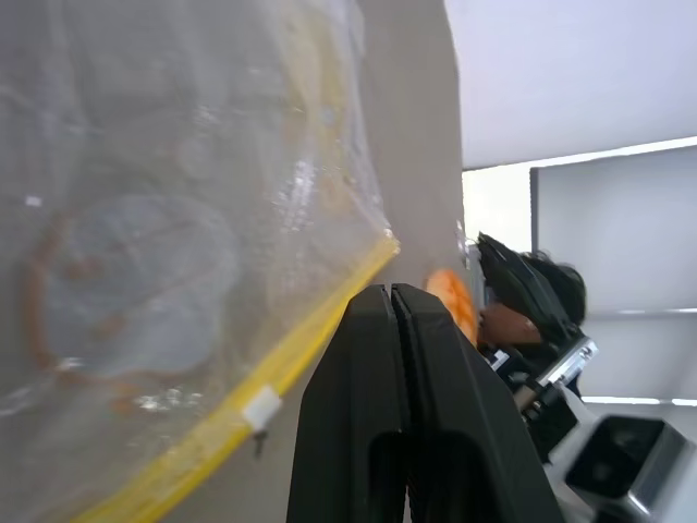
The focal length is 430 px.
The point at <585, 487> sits 7 in from the camera.
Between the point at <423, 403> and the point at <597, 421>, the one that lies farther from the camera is the point at <597, 421>.
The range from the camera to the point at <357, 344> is 3 in.
